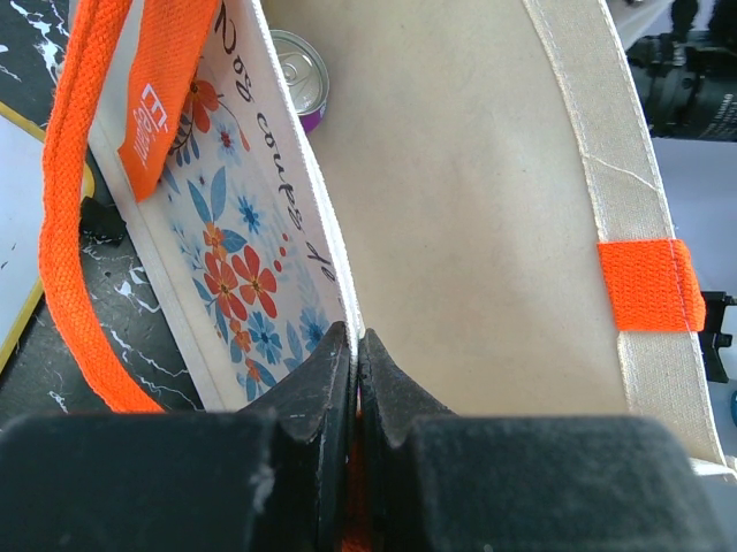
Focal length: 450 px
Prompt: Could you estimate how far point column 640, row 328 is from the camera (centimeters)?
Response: 19.5 cm.

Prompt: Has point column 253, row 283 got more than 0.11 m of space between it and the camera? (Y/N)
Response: Y.

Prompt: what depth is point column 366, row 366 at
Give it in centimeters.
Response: 10.6 cm.

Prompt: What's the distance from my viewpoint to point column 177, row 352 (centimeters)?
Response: 31.9 cm.

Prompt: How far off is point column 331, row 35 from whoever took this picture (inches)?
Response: 11.0 in.

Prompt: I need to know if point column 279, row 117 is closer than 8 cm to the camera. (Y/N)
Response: N.

